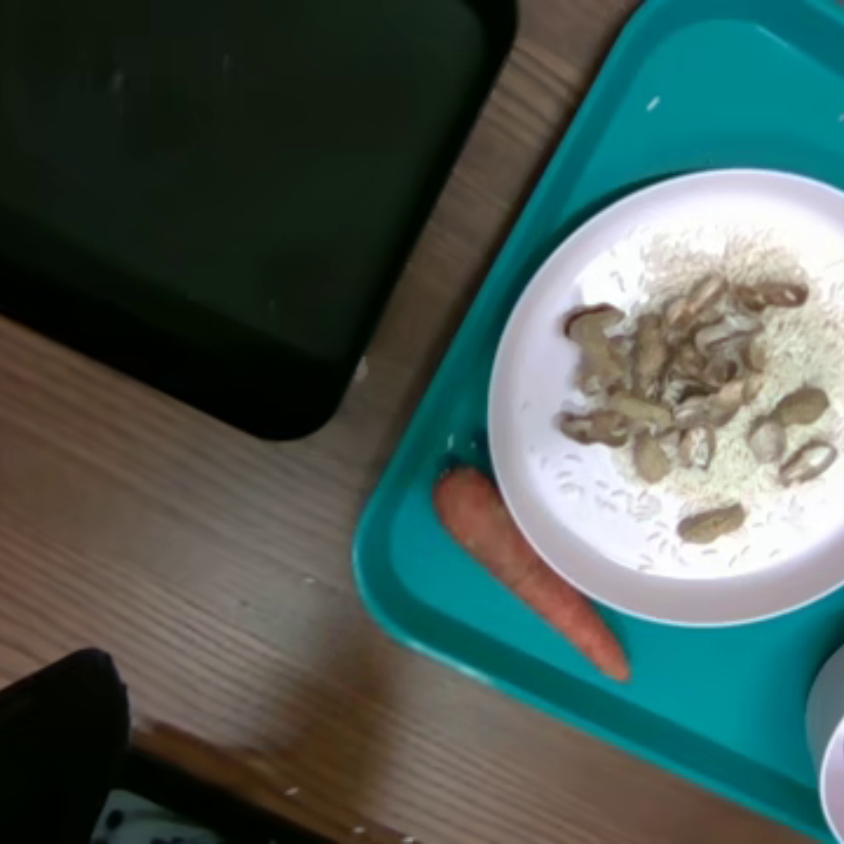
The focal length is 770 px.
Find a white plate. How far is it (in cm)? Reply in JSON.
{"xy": [594, 516], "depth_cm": 32.6}
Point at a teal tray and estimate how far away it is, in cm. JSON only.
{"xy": [746, 83], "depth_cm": 28.8}
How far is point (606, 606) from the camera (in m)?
0.342
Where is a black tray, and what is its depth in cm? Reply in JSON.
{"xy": [151, 167], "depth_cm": 29.5}
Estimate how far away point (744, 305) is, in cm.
29.3
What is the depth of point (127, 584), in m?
0.342
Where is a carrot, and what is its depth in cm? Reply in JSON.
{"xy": [470, 502], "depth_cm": 30.3}
